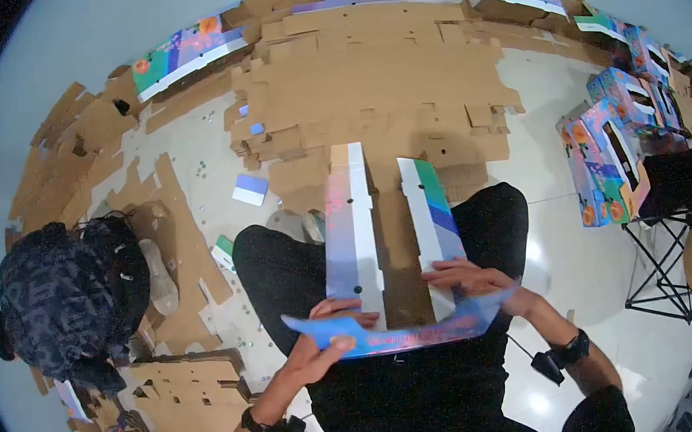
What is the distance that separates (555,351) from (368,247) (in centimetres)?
38.0

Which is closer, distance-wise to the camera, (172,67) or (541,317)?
(541,317)

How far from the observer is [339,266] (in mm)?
476

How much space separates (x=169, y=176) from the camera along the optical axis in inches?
34.16

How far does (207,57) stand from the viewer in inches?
28.10

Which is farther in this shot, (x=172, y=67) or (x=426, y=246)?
(x=172, y=67)

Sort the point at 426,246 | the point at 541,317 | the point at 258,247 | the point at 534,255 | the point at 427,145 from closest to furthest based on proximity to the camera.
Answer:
the point at 541,317 < the point at 426,246 < the point at 258,247 < the point at 427,145 < the point at 534,255

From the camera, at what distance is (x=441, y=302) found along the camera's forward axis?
35.7 centimetres

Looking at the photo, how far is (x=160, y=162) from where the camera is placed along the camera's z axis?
2.879 ft

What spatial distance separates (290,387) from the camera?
324 mm

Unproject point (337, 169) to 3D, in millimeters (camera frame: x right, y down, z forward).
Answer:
(-20, -109, 635)

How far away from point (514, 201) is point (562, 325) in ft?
1.051

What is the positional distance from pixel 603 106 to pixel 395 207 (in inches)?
34.10

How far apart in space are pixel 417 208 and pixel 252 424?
0.483m

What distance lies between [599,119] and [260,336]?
1343 mm

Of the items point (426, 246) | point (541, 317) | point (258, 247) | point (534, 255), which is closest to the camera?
point (541, 317)

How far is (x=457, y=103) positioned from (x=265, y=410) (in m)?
0.852

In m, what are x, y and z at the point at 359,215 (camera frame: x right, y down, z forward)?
(0.026, -0.001, 0.538)

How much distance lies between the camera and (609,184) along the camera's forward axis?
57.0 centimetres

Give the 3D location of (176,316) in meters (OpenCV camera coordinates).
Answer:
(-0.629, 0.347, 0.799)

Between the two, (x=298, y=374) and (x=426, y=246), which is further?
(x=426, y=246)

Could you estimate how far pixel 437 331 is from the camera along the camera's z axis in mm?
333

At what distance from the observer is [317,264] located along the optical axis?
58.7 cm
